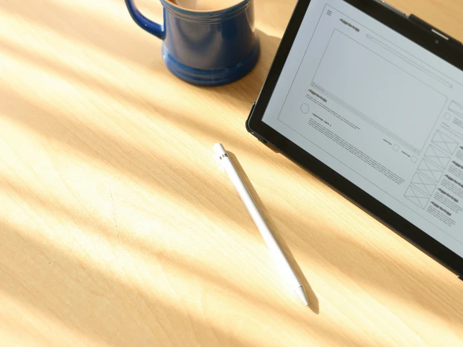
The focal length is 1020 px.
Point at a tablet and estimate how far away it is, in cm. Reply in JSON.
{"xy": [410, 123], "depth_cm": 75.9}
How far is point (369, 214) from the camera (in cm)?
79.7
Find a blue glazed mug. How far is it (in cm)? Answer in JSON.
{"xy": [203, 30], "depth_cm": 82.5}
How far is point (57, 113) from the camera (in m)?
0.847
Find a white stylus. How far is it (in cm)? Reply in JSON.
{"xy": [261, 224], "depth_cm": 78.6}
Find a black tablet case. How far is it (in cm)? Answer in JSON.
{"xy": [425, 25], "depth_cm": 73.7}
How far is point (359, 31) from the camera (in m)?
0.766
